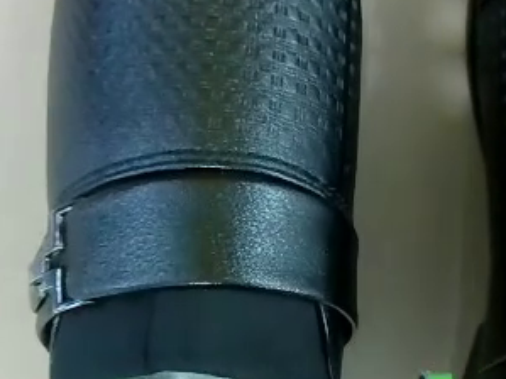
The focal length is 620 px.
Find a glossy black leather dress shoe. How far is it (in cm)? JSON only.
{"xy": [195, 264], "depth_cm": 11.1}
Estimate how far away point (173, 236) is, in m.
0.11
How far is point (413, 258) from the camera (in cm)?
20.8
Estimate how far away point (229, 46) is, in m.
0.12
